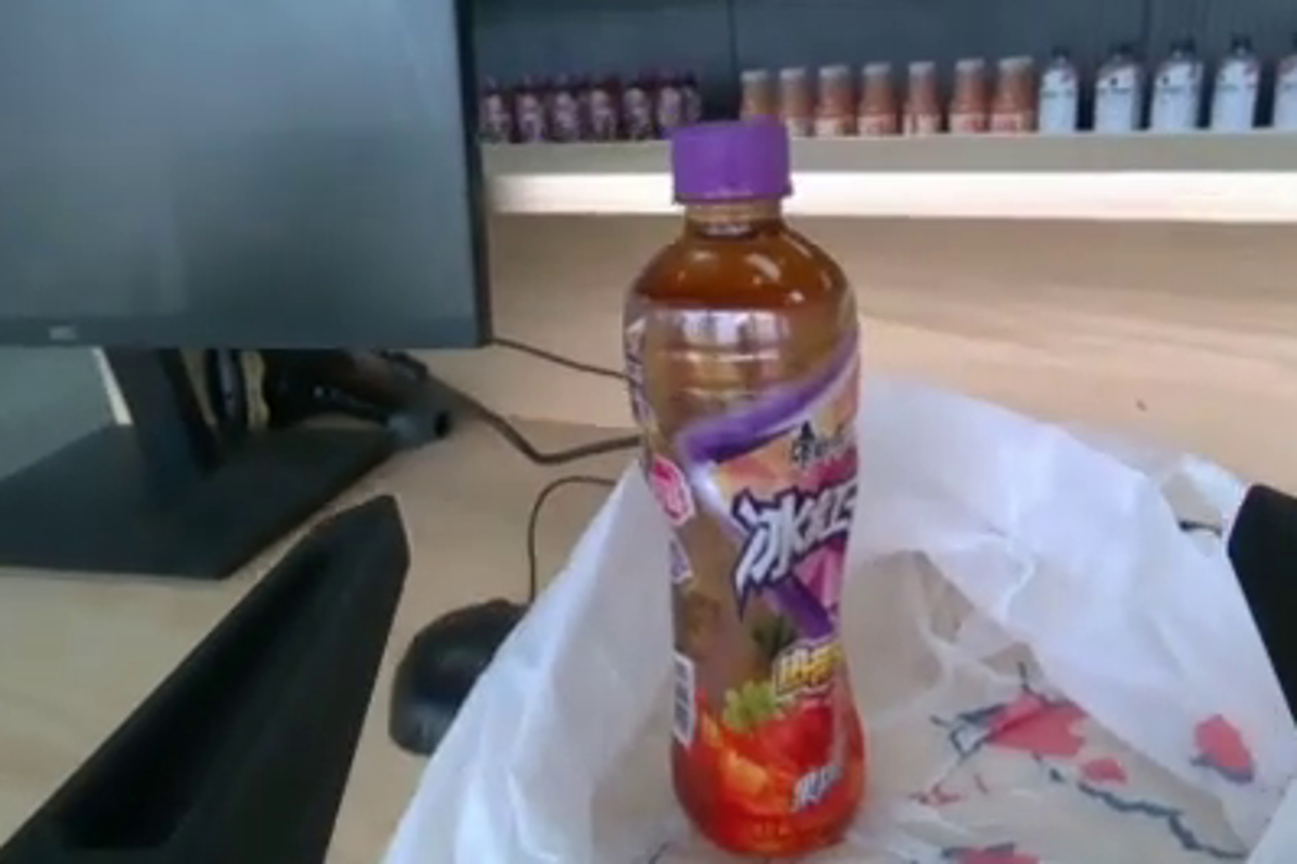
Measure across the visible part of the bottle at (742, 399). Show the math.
True size ≈ 21.6 cm
Edges: (738, 122), (749, 852)
Size in the image = √((749 - 738)² + (852 - 122)²) = 730 px
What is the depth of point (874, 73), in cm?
179.2
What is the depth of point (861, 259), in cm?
58.7
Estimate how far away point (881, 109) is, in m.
1.798
